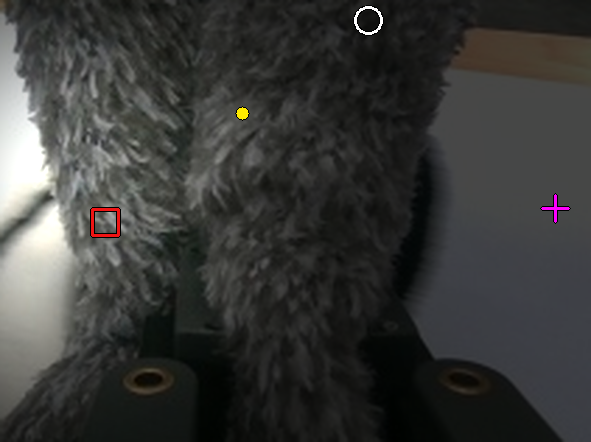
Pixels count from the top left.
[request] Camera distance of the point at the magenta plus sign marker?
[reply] 12 inches.
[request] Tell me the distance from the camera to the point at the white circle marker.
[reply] 3 inches.
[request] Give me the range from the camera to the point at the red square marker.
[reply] 4 inches.
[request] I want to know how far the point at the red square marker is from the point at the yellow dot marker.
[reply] 1 inch.
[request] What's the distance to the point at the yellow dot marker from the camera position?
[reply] 3 inches.
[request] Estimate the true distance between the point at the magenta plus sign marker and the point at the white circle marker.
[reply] 9 inches.
